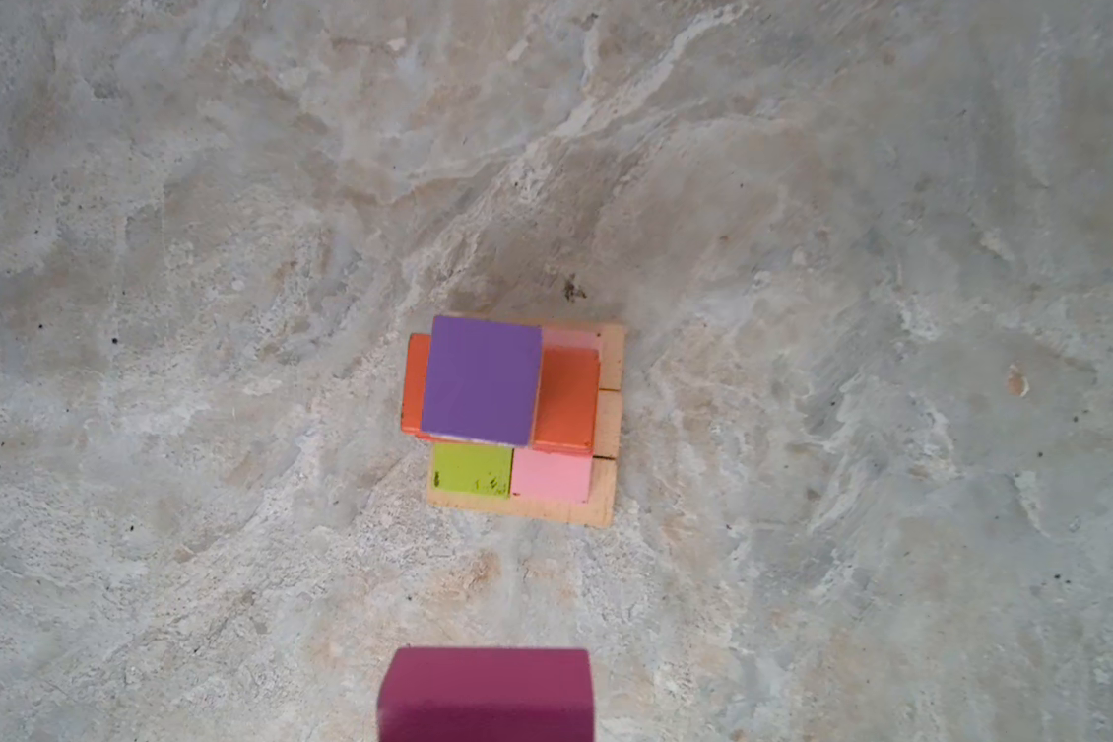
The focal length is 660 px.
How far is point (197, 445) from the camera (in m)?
0.296
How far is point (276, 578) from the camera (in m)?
0.288
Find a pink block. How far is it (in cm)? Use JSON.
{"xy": [485, 715], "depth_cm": 9.7}
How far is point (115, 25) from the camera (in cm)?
31.3
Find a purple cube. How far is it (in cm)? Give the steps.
Location: (485, 359)
Endpoints: (425, 374), (537, 388)
Apparent span = √((537 - 425)² + (388 - 374)²) = 113 px
Real span ≈ 3.0 cm
Distance = focal length · real span / apparent span = 660 · 3.0 / 113 = 17.5 cm
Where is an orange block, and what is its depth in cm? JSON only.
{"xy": [570, 367], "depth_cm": 20.3}
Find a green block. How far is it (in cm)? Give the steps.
Location: (465, 465)
Endpoints: (433, 465), (510, 472)
Apparent span = √((510 - 433)² + (472 - 465)²) = 77 px
Real span ≈ 2.9 cm
Distance = focal length · real span / apparent span = 660 · 2.9 / 77 = 24.9 cm
